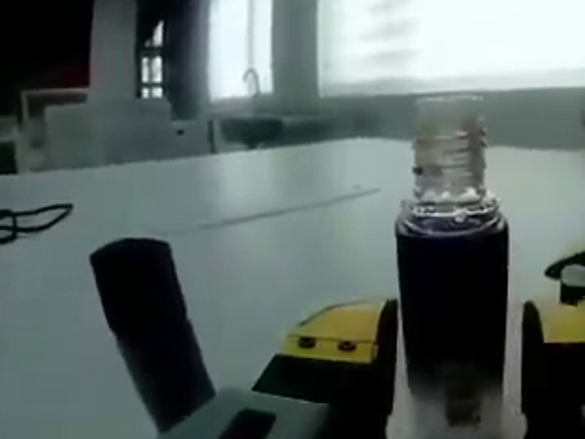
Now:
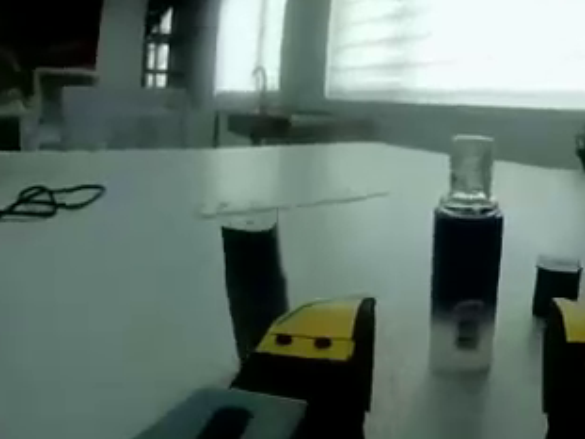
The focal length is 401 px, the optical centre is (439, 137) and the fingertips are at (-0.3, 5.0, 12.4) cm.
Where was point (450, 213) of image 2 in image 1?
[417, 228]
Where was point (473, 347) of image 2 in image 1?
[471, 422]
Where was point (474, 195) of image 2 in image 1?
[460, 193]
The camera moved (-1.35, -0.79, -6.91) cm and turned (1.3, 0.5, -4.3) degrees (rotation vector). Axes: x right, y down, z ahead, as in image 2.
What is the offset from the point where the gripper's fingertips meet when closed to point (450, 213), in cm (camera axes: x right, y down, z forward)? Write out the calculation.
Match in image 1: (417, 228)
Lens distortion: small
With the camera's turn undone = (417, 228) rotated by (-1.3, -0.5, 4.3) degrees = (406, 236)
Disparity in x = 406 - 450 = -44 px
Pixels from centre = 406 - 439 = -33 px
Depth = (focal length * move right - pixels from centre * move ahead) / disparity = (401 * (-1.35) - (-33) * (-6.91)) / (-44) = (-541.35 - 228.03) / (-44) = -769.38 / (-44) = 17.5 cm
Right of the camera = (x - centre x) * depth / focal length = (450 - 439) * 17.5 / 401 = 0.5 cm
Down from the camera = (y - centre y) * depth / focal length = (213 - 137) * 17.5 / 401 = 3.3 cm
From the fingertips = (right, down, depth) - fingertips = (0.5, 3.3, 17.5) - (-0.3, 5.0, 12.4) = (0.8, -1.7, 5.1) cm
Would closing now pinch that exact spot? no
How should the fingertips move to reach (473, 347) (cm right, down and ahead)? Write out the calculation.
Match in image 1: (471, 422)
Lens distortion: too large to triangulate
Depth ≈ 17.0 cm
Right of the camera ≈ 1.6 cm
Down from the camera ≈ 9.9 cm
From the fingertips = (right, down, depth) - fingertips = (1.6, 9.9, 17.0) - (-0.3, 5.0, 12.4) = (1.9, 4.9, 4.6) cm
Would closing now pinch that exact spot? no
